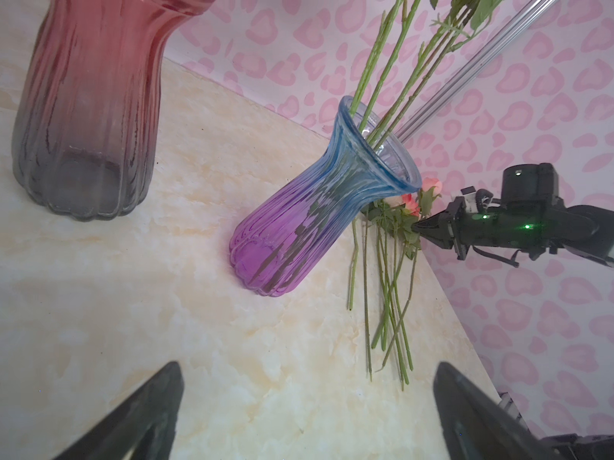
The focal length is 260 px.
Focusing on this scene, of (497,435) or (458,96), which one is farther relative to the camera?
(458,96)

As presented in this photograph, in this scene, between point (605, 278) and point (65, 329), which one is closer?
point (65, 329)

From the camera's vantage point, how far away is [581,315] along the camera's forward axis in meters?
0.562

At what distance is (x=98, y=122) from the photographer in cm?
18.9

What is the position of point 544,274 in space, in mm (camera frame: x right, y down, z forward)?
(562, 98, 611)

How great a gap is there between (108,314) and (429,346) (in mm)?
536

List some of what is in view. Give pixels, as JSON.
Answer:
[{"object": "empty red-to-grey glass vase", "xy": [90, 107]}, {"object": "ribbed blue-to-purple glass vase", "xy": [306, 222]}]

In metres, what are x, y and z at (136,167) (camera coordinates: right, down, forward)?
(-0.154, -0.052, 0.231)

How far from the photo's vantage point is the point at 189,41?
0.490 metres

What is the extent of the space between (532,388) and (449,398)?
769mm

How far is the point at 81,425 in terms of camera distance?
18.2cm

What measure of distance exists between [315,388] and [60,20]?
37.3 centimetres

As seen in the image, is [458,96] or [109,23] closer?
[109,23]

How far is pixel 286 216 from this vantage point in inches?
10.61

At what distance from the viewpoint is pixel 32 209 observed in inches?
9.00

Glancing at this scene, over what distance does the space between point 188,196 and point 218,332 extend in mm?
171

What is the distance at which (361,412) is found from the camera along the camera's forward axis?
1.105 feet

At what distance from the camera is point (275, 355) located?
30.2cm
